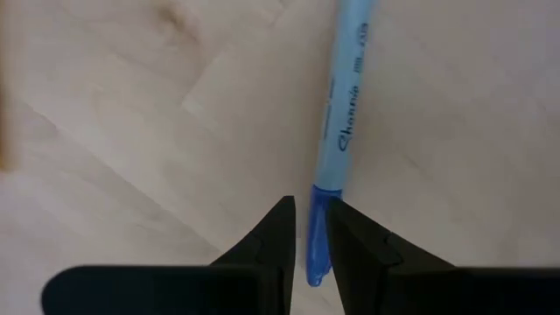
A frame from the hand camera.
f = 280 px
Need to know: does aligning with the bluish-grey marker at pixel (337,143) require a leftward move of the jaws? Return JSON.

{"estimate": false}

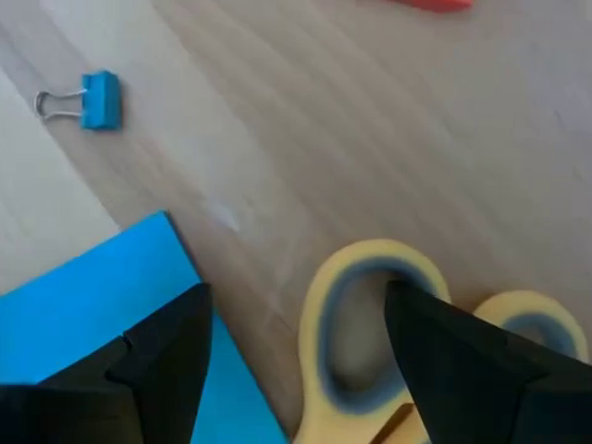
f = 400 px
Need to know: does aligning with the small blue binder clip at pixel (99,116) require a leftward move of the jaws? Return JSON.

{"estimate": true}

